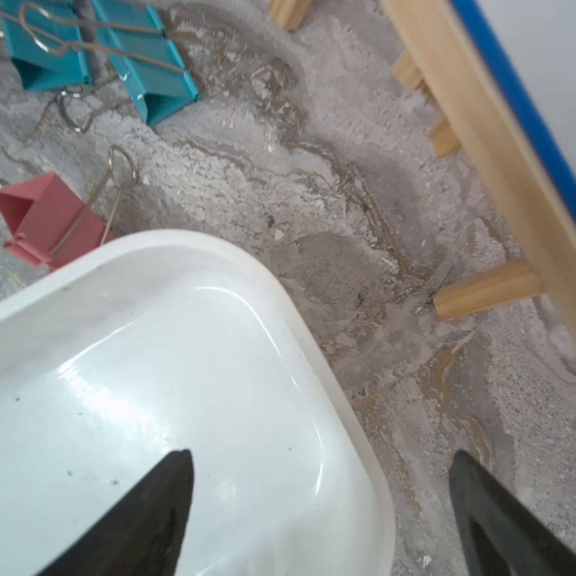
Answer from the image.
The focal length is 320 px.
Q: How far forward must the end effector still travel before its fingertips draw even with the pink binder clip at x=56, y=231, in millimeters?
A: 66 mm
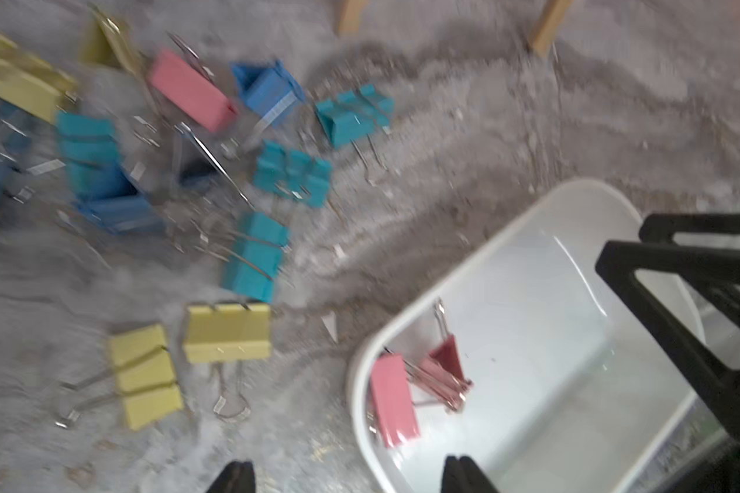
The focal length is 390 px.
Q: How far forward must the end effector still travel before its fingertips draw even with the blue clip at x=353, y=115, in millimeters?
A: 237 mm
